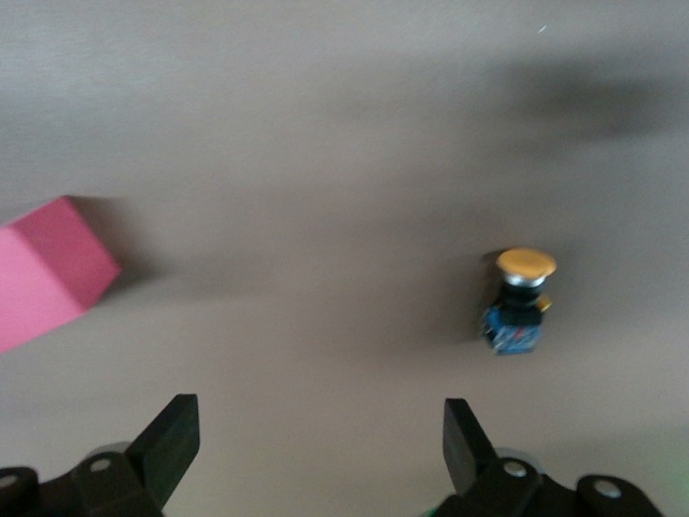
The camera is separated from point x=582, y=185 by 30.9cm.
The depth of point x=8, y=378 is 30.4cm.
Point x=26, y=47 has a depth from the camera of 22.6cm.
The camera's distance to point x=557, y=77 comes out to 27.3cm.
Comparing point x=271, y=215 and point x=206, y=422, the smaller distance from the camera belongs to point x=271, y=215.
Seen from the camera, point x=209, y=63 lies at a depth of 24.1cm.
Taking depth into account, point x=209, y=63 and point x=8, y=378 are 27.0cm apart.
